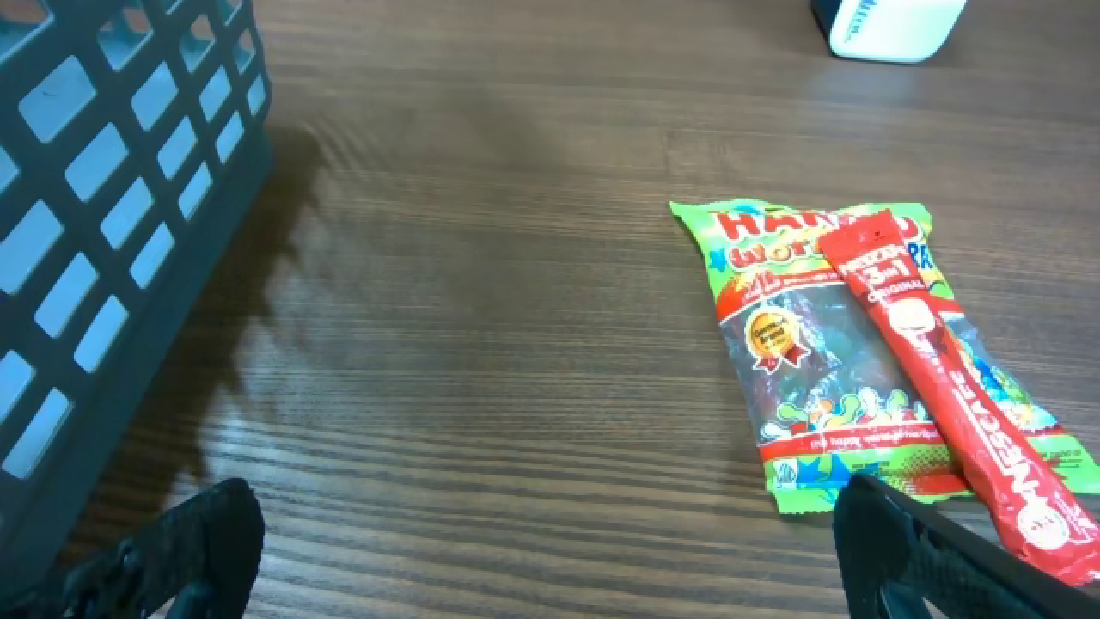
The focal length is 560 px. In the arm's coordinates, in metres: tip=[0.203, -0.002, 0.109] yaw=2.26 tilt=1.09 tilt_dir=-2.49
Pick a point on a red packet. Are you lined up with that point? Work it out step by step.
Red packet: pixel (1049, 530)
Going straight down, the gripper lands at: (525, 614)
Error right in the picture ~ 0.182 m
Error up in the picture ~ 0.024 m
Picture right, in the arm's axes = (cos(yaw), sin(yaw)) = (cos(2.26), sin(2.26)) = (-0.636, 0.772)
Picture up, in the arm's axes = (-sin(yaw), cos(yaw)) = (-0.772, -0.636)
Move = error right * picture right + error up * picture up = 0.182 * (-0.636, 0.772) + 0.024 * (-0.772, -0.636) = (-0.134, 0.125) m
Target = tip + move = (0.203, -0.002) + (-0.134, 0.125) = (0.069, 0.123) m
Distance to move = sqrt((-0.134)**2 + 0.125**2) = 0.183 m
Lined up (within 0.02 m)? 0.183 >= 0.02, so no
